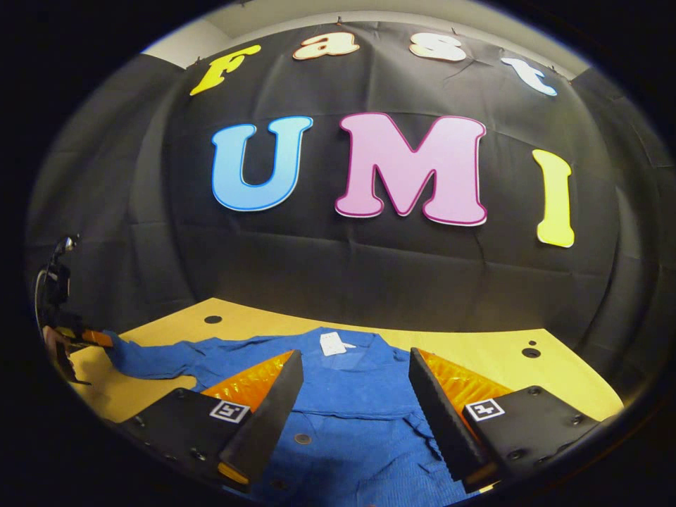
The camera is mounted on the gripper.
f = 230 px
Tell me the distance from the camera to the point at (182, 217). No need to be exact.
Around 63 cm
Tell me the distance from the camera to the point at (366, 338). No need to be exact.
Around 47 cm
Tell me the distance from the camera to the point at (221, 160). No need to be exact.
Around 55 cm
Tell me the distance from the camera to the point at (173, 319). No need to be exact.
Around 51 cm
Tell me the distance from the camera to the point at (512, 263). No need to be exact.
Around 44 cm
Tell me the distance from the camera to the point at (348, 277). No need to be exact.
Around 56 cm
